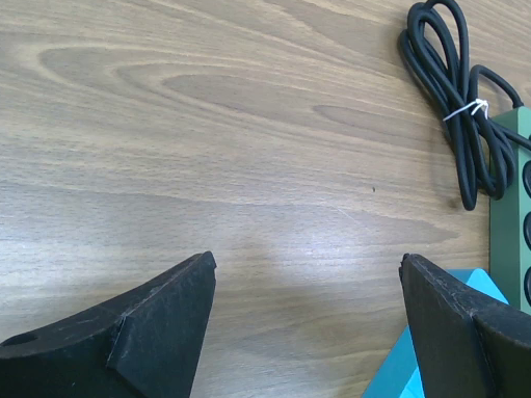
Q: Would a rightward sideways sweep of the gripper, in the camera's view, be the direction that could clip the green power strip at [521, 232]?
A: yes
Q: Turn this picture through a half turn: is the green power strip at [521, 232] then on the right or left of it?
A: left
